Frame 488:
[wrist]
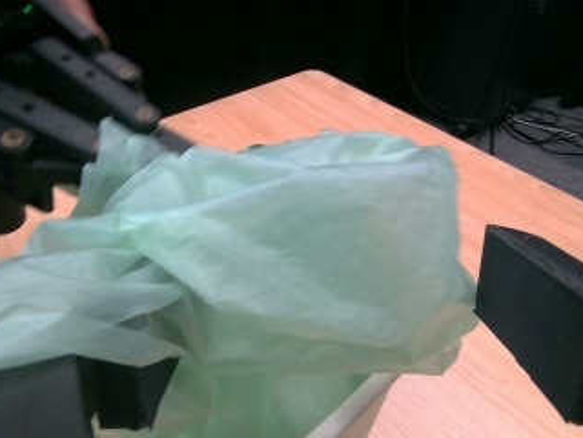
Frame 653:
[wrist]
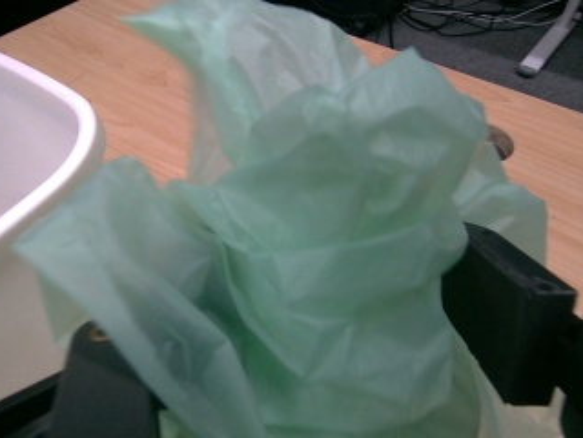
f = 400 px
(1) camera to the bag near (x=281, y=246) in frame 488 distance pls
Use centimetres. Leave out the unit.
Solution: 8.4
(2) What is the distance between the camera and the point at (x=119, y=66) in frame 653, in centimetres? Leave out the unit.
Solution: 43.4
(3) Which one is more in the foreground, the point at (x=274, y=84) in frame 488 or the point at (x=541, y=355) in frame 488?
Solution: point at (x=541, y=355) in frame 488
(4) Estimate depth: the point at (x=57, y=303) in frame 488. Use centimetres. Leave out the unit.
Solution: 6.6
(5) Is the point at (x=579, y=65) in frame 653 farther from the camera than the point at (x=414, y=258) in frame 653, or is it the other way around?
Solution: point at (x=579, y=65) in frame 653
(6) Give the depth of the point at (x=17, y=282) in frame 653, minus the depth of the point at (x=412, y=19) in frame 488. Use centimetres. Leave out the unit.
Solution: -133.7
